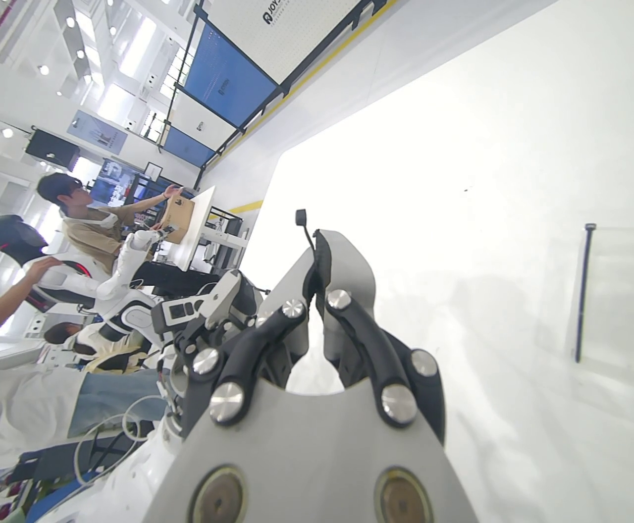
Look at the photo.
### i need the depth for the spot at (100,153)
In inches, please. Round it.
162 in

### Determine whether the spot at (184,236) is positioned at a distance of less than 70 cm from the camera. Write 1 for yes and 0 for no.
0

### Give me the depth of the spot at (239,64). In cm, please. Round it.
261 cm

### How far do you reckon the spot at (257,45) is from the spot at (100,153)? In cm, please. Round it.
391 cm

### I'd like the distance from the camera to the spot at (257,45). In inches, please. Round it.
92 in

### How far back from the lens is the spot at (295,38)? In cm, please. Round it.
219 cm

